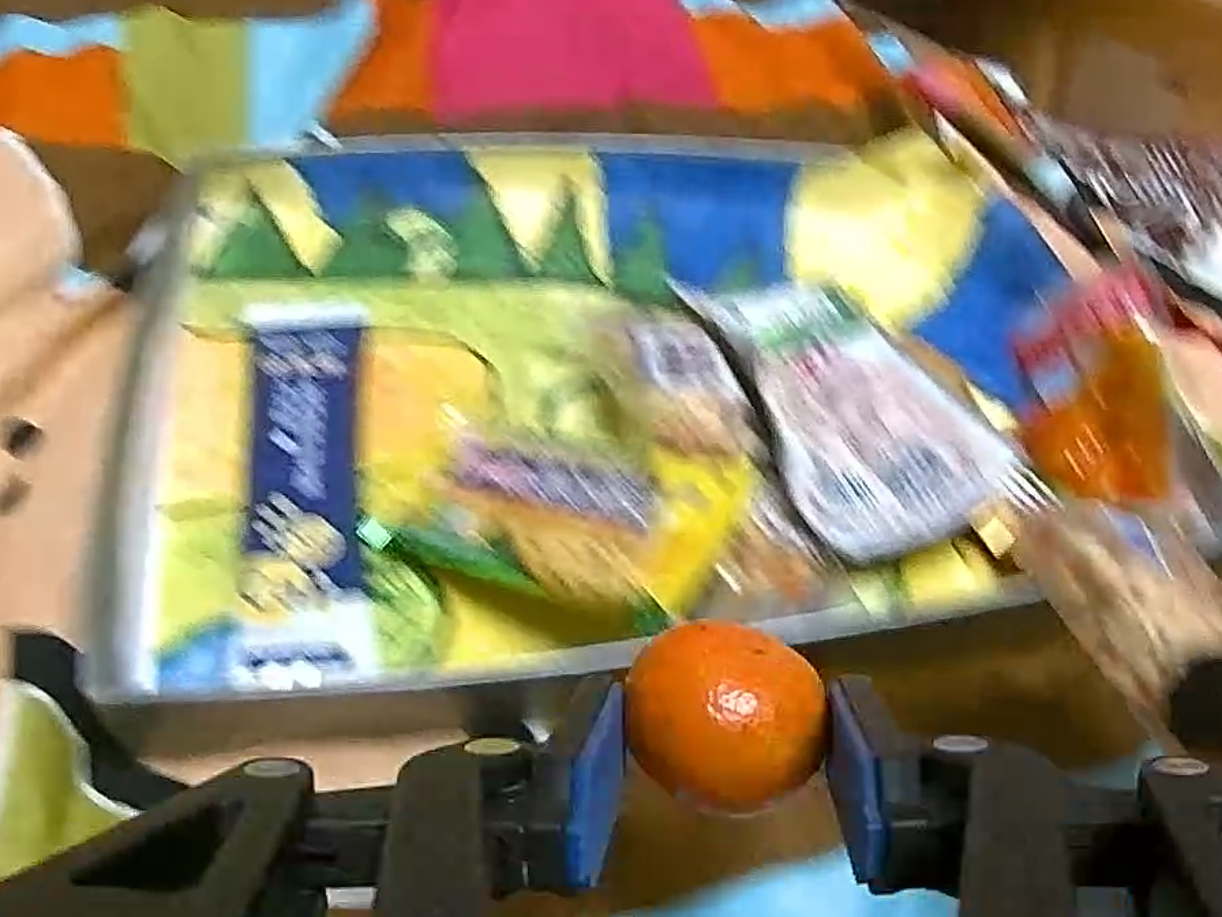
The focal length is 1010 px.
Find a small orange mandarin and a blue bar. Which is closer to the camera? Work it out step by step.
Small orange mandarin: at (727, 707), depth ~ 13.2 cm
Blue bar: at (304, 455), depth ~ 29.7 cm
Depths: 13.2 < 29.7
Closer: small orange mandarin
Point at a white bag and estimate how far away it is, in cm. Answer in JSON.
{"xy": [857, 414], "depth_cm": 35.1}
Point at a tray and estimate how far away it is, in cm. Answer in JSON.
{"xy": [123, 468], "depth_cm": 26.4}
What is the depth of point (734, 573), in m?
0.266
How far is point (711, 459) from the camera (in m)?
0.282
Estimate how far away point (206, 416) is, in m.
0.306
